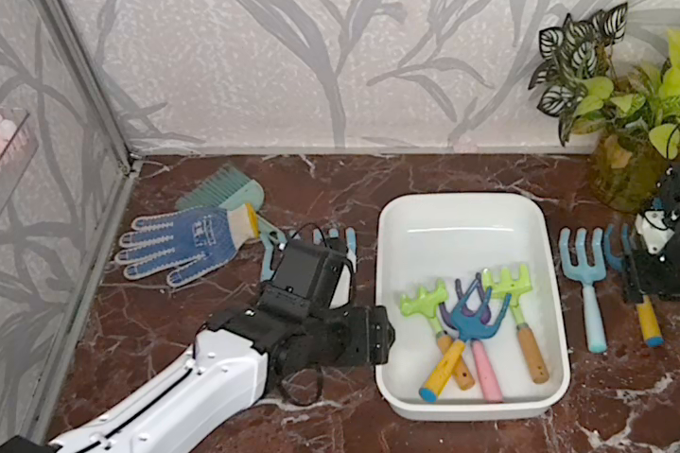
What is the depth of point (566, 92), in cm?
101.6
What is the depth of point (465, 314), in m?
1.01
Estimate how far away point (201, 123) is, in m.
1.22
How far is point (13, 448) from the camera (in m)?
0.45
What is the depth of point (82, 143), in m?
1.15
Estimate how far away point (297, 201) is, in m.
1.17
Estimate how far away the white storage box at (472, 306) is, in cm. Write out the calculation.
Actual size ≈ 34.7 cm
Edge pixels: (472, 191), (472, 422)
Size in the image = 422 - 191 = 231 px
Focal length ≈ 700 px
Depth = focal length * actual size / size in the image = 700 * 34.7 / 231 = 105.2 cm
